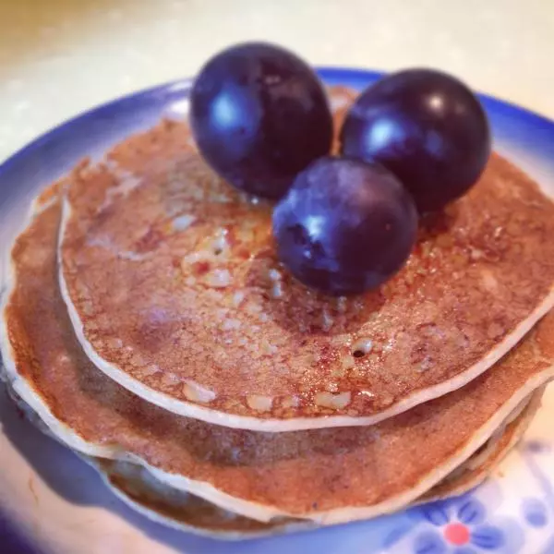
What distance separates the pancake at <486, 455> from the golden brown pancake at <240, 525> (cm)? A rough figure will do.

Around 5cm

The pancake at <486, 455> is how far from the camera (cm)? A rough figure will do.

Around 19cm

I want to know how far the golden brown pancake at <240, 525> is from the camera. In cm, please. A rough figure will do.

Around 19cm

What's the depth of pixel <247, 280> in this frame (cm)? A rough figure will do.

Around 20cm

Next, the distance between pixel <411, 464> and pixel <247, 280>. In cm, please. A rough figure will do.

Around 5cm

Looking at this photo, what's the depth of pixel <411, 464> (cm)? A rough figure will do.

Around 18cm

Is pixel <241, 340> less than 8cm from the camera?

No

What is the distance between the camera and pixel <83, 292> (cm)? A rough figure will do.

Around 20cm

